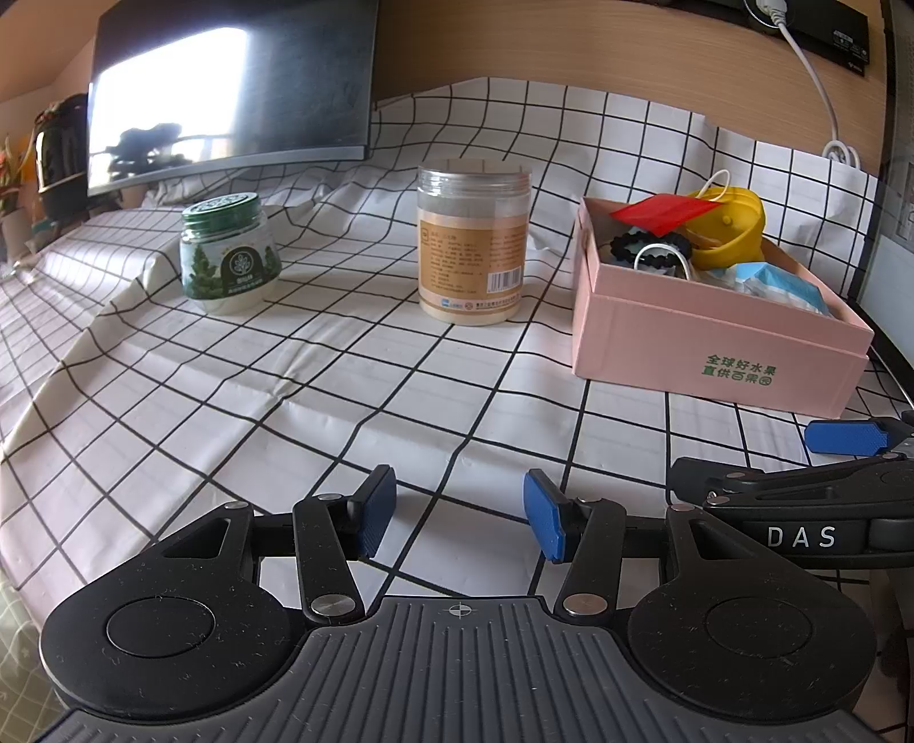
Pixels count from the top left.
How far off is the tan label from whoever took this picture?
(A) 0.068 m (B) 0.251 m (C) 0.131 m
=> B
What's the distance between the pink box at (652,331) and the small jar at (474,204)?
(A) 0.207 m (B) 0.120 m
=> B
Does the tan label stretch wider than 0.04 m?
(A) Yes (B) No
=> A
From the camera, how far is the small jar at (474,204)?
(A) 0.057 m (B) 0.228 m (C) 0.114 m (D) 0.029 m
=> B
